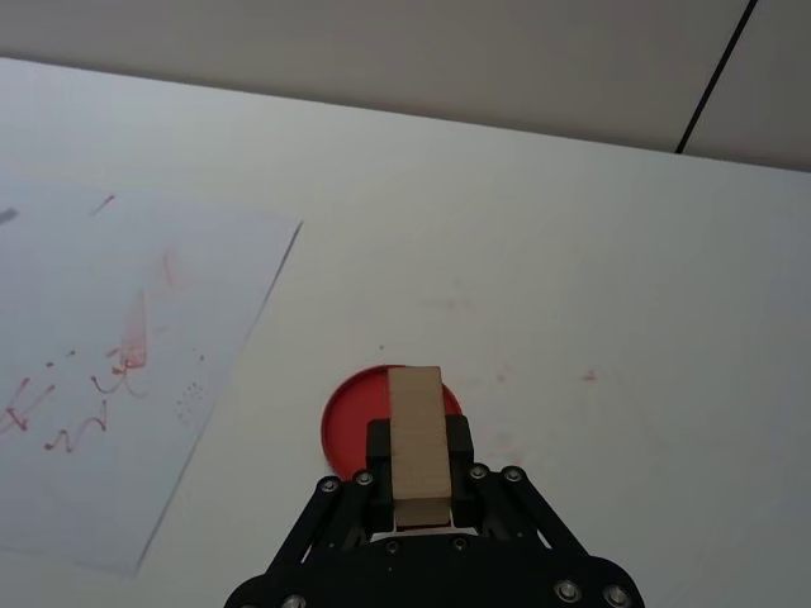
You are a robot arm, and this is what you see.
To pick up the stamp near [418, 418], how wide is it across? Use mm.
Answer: 17 millimetres
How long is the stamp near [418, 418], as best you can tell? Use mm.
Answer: 48 millimetres
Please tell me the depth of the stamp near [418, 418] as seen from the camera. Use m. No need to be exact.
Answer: 0.15 metres
